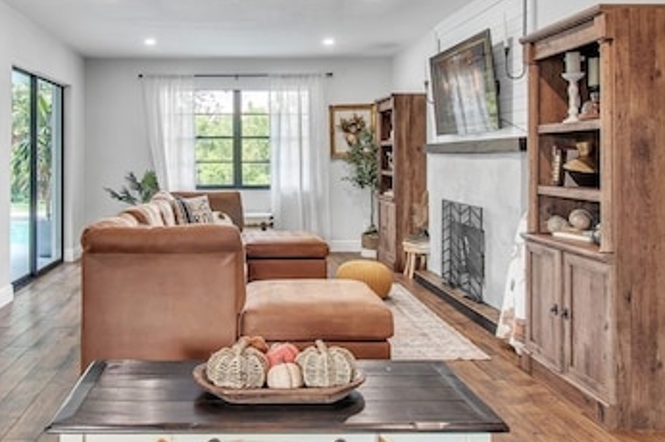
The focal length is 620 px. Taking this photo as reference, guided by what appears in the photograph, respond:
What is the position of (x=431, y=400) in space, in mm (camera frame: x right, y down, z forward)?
(308, 579, 2164)

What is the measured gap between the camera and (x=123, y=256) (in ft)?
10.2

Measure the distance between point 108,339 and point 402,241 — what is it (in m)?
4.27

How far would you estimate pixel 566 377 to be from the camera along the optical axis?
347 cm

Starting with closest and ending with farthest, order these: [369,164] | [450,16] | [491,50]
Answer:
[491,50], [450,16], [369,164]

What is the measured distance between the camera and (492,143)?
4914 mm

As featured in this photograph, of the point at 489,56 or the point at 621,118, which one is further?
the point at 489,56

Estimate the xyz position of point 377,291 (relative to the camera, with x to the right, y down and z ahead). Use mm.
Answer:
(339, 558, 5253)

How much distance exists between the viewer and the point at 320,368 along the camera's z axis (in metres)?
2.07

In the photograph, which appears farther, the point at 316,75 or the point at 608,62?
the point at 316,75

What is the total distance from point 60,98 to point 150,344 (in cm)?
483

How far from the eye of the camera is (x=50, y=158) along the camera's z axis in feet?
22.0

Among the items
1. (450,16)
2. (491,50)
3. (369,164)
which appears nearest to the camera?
(491,50)

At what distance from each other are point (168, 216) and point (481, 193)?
2598mm

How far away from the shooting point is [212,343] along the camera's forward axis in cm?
321

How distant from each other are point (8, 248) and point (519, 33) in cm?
444

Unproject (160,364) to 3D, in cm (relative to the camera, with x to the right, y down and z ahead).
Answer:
(-67, 55, 240)

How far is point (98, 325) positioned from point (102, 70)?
5481 millimetres

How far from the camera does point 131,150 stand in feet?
25.7

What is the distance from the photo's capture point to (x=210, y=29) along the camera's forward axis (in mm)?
5996

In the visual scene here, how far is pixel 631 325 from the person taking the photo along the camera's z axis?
3.12m

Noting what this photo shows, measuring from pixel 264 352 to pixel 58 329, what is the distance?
2.82 metres

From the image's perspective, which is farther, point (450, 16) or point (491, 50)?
point (450, 16)
